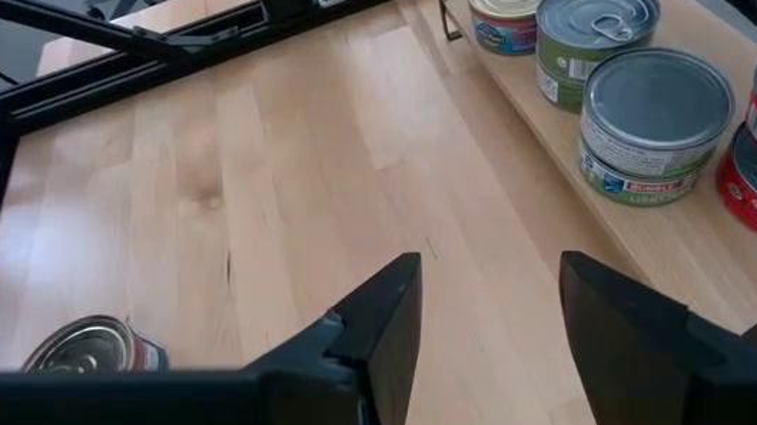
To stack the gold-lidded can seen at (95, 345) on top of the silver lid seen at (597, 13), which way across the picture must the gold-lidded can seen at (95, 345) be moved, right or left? right
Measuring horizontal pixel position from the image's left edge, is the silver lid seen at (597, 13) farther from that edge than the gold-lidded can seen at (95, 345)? yes
